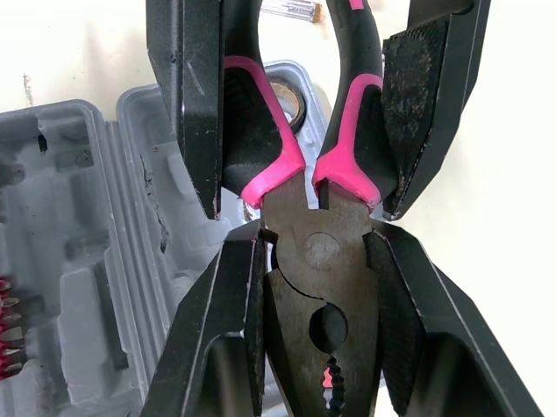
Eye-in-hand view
Say how much deeper point (135, 78) sits than point (333, 376). 0.153 meters
Quick one: point (460, 100) or point (137, 262), which is farther out from the camera? point (137, 262)
Say whether point (300, 330) is located less than 0.1 meters from the camera that shot this. Answer yes or no. yes
distance point (460, 100) and point (300, 330) 0.060 meters
Point (466, 341) or point (302, 180), which one's closer? point (466, 341)
